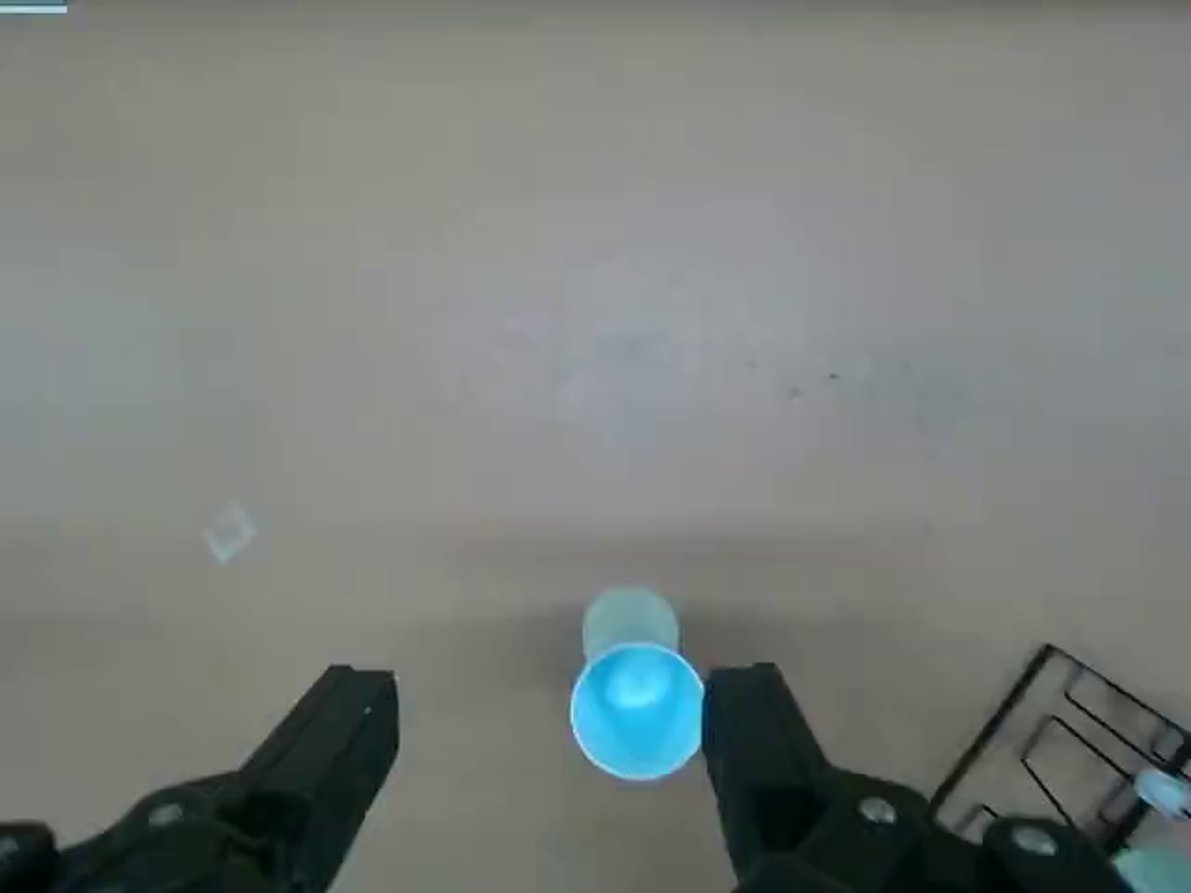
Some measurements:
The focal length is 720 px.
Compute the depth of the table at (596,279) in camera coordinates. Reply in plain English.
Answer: From the viewpoint of this photo, the table at (596,279) is 547 mm away.
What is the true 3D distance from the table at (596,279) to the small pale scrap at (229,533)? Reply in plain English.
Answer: The Euclidean distance from the table at (596,279) to the small pale scrap at (229,533) measures 352 mm.
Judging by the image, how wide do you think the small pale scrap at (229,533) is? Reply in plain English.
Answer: The small pale scrap at (229,533) has a width of 46 mm.
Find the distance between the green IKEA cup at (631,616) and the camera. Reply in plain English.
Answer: The green IKEA cup at (631,616) has a depth from the camera of 501 mm.
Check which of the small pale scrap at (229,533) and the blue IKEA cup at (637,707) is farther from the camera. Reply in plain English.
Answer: Between the blue IKEA cup at (637,707) and the small pale scrap at (229,533), the one that lies farther from the camera is the small pale scrap.
